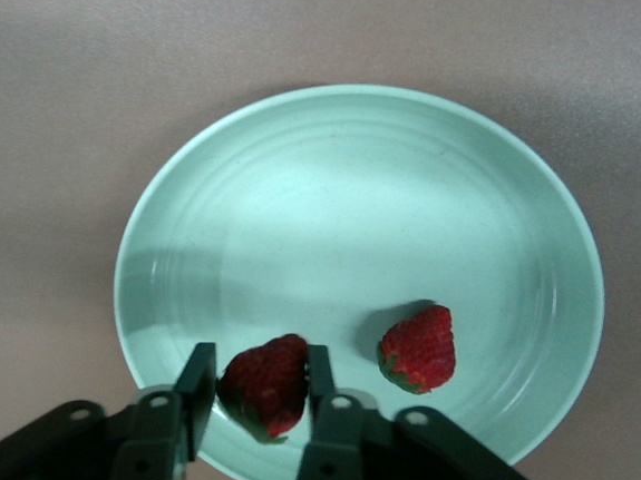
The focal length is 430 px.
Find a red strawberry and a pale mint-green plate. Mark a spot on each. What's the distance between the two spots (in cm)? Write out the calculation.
Red strawberry: pixel (416, 351), depth: about 17.7 cm
Pale mint-green plate: pixel (327, 206), depth: about 18.6 cm
Gap in the image plane: about 7.0 cm
Depth gap = 18.6 - 17.7 = 0.9 cm
Total distance = sqrt(gap in the image plane^2 + depth gap^2) = sqrt(7.0^2 + 0.9^2) = 7.1 cm
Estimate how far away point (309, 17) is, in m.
0.167
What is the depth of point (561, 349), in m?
0.178
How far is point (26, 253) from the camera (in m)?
0.213
